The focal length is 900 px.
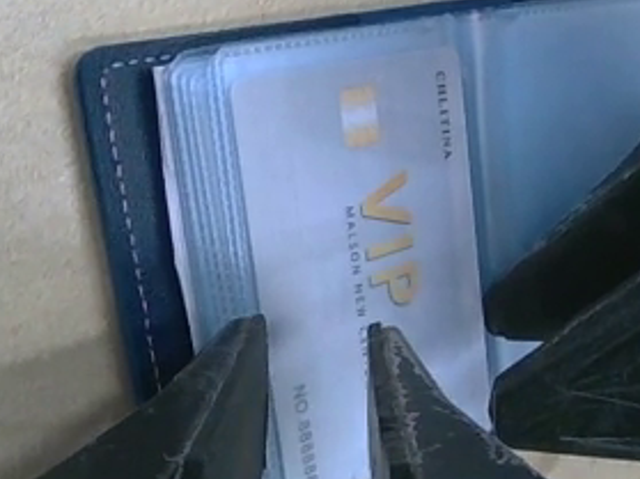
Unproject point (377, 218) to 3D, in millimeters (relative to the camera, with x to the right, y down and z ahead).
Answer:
(11, -4, 172)

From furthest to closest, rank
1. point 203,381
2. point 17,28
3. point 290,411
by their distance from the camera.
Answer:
point 290,411 → point 17,28 → point 203,381

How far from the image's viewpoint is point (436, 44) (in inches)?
6.91

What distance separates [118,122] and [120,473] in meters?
0.072

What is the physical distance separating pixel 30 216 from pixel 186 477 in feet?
0.222

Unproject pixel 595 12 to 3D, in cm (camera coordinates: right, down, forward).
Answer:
(6.2, -5.1, 19.5)

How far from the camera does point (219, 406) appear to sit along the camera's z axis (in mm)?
110

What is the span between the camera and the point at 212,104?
0.149 meters

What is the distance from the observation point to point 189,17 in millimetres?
156

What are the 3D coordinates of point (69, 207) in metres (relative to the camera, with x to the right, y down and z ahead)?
(-0.041, -0.005, 0.147)

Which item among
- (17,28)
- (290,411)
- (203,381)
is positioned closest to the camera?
(203,381)

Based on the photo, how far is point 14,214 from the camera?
0.142m

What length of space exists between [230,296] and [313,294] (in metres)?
0.017

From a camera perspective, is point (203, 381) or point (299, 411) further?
point (299, 411)

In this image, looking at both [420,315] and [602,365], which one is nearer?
[602,365]

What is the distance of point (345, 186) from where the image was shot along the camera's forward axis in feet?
0.546

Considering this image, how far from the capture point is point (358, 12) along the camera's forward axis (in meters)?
0.176

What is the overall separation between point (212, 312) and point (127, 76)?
0.138 feet

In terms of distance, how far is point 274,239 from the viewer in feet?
0.523

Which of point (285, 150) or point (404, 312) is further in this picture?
point (404, 312)

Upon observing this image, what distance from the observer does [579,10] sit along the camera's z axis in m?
0.193

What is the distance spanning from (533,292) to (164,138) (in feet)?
0.283
